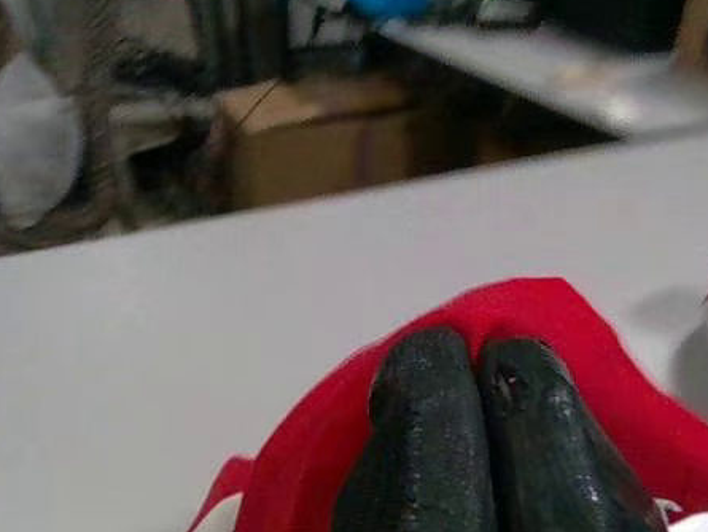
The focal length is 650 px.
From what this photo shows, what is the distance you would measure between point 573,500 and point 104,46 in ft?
4.226

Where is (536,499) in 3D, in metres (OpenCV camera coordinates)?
(0.017, 0.022, 0.058)

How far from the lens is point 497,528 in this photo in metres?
0.059

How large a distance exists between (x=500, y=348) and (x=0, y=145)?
4.119 feet

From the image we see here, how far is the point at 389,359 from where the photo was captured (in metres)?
0.083

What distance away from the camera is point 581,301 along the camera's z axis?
12.0 cm

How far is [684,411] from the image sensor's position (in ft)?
0.363

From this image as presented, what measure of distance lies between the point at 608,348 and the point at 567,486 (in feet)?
0.200

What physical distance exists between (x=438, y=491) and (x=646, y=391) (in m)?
0.068

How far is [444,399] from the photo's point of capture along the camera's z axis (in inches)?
2.72

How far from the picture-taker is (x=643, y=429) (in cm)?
10.5

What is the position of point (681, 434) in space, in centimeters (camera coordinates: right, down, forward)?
(5.7, 2.9, 10.6)

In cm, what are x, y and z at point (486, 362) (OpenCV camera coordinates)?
(1.7, 1.3, 8.2)

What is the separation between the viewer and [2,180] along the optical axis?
3.864ft

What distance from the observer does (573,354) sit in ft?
0.355

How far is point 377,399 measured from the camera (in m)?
0.076
